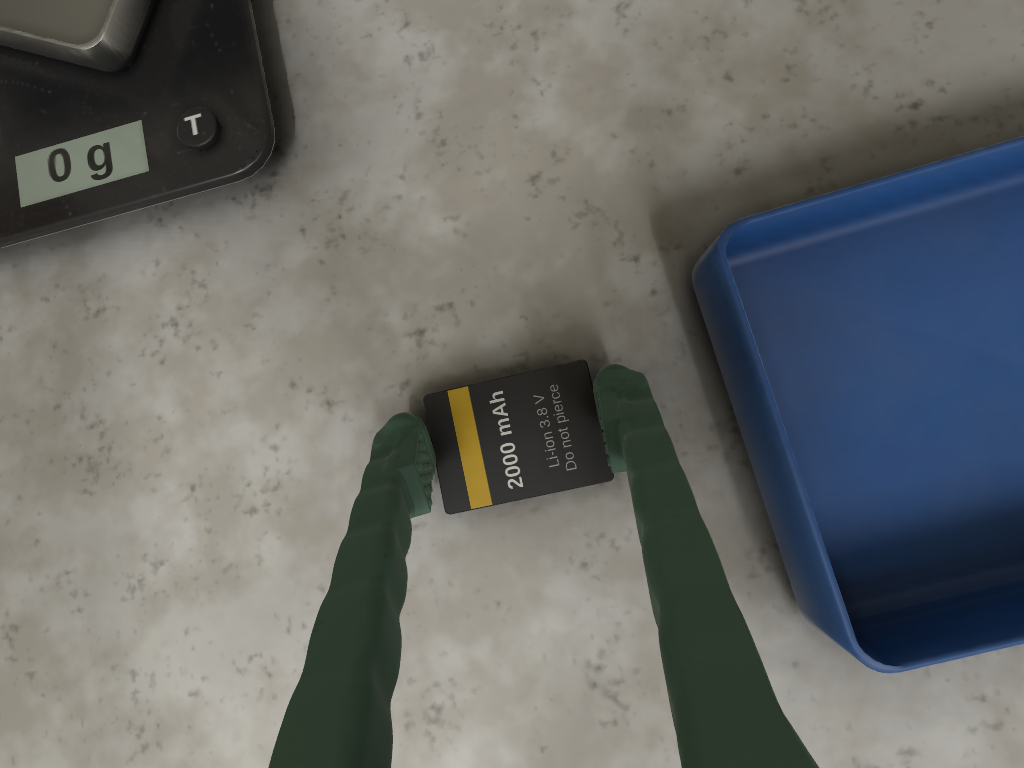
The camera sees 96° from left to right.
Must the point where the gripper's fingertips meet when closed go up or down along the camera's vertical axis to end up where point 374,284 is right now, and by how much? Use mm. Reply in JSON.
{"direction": "up", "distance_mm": 57}

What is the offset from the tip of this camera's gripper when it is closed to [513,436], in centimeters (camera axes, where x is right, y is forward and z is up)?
(0.0, 0.0, -0.6)

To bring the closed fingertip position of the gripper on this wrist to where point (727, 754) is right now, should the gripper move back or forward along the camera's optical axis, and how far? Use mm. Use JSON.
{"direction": "back", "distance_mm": 123}

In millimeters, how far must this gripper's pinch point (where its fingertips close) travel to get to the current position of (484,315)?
51

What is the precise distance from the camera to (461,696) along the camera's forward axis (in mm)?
183

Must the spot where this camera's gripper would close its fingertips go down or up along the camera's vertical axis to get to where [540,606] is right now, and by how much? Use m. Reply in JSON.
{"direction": "down", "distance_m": 0.074}

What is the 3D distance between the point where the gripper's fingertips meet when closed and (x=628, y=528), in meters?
0.06

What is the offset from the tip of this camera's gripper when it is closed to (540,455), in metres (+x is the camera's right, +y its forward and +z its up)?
(0.010, -0.002, -0.012)

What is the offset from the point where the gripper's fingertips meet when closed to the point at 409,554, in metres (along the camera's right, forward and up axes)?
(-0.042, 0.017, -0.056)

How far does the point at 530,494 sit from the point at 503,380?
4.3 centimetres

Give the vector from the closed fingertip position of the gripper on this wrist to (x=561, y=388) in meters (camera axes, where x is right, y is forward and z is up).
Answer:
(0.018, 0.000, 0.012)

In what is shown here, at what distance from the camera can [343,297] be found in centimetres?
20.3

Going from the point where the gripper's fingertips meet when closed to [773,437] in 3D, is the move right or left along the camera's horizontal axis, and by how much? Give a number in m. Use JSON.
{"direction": "right", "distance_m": 0.086}

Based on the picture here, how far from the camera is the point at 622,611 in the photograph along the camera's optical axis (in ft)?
0.59

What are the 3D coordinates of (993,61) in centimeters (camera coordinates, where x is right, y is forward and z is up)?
(19.6, 18.9, 13.2)

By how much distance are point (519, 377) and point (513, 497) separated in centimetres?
4.5

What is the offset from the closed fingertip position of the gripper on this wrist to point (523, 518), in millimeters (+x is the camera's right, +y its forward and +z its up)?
(4, 15, -40)

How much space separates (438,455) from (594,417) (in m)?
0.06

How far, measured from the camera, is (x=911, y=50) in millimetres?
192

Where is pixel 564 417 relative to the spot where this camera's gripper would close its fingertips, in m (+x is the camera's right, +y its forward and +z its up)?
(0.019, -0.001, 0.002)
